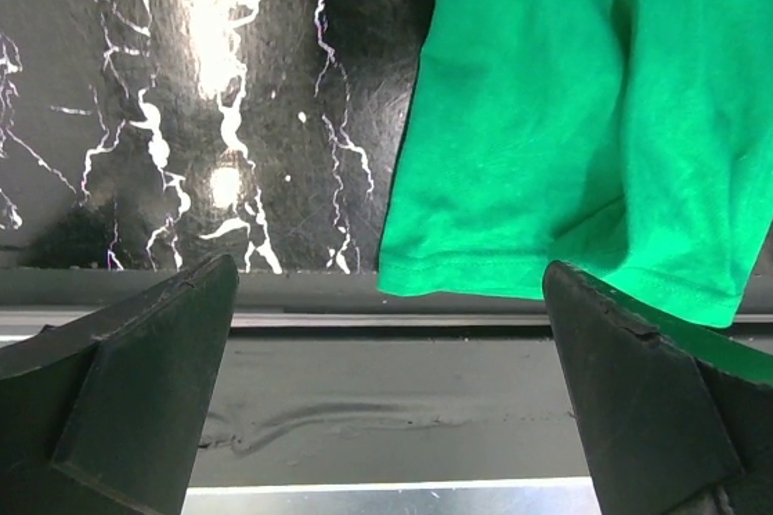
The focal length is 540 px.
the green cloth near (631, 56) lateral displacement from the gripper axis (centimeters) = 9 to the right
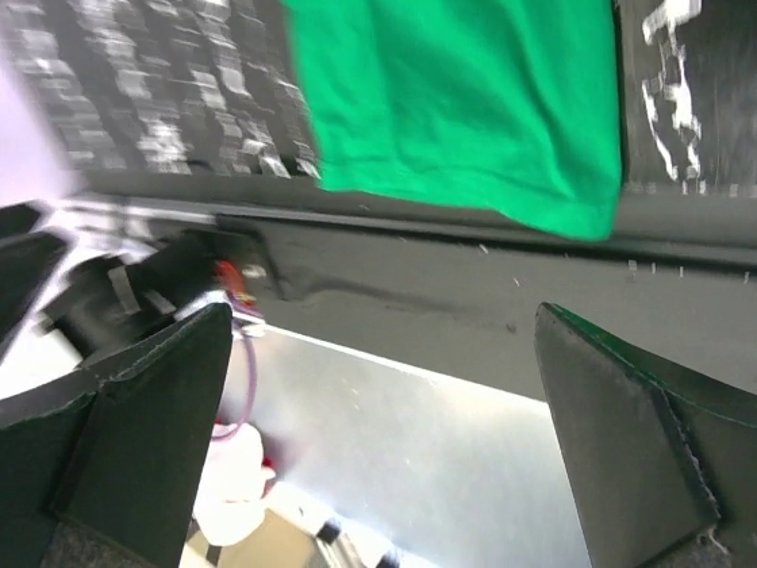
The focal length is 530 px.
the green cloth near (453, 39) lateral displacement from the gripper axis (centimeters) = 3 to the right
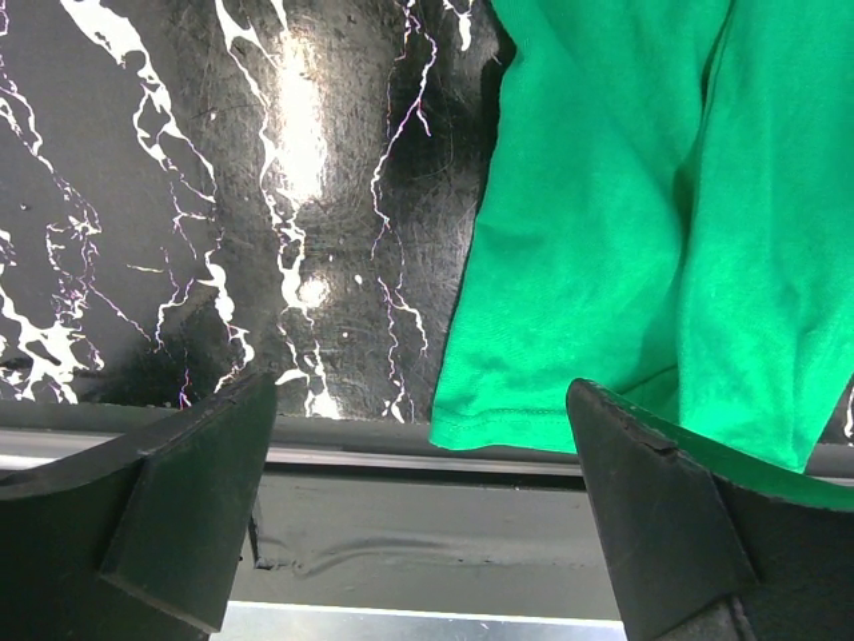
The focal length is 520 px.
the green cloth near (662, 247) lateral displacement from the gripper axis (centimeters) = 9 to the right
